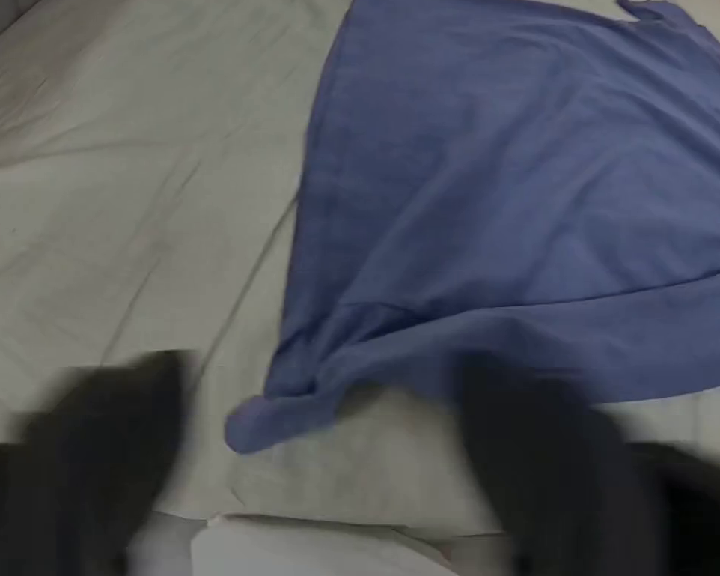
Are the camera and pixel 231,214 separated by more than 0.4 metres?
No.
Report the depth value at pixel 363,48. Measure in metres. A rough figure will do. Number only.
0.34
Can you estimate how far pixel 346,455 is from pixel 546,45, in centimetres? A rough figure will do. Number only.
40
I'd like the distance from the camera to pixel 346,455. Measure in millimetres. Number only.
186
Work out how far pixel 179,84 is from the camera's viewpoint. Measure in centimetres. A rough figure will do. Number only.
31
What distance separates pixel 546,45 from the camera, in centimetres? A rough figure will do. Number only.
35
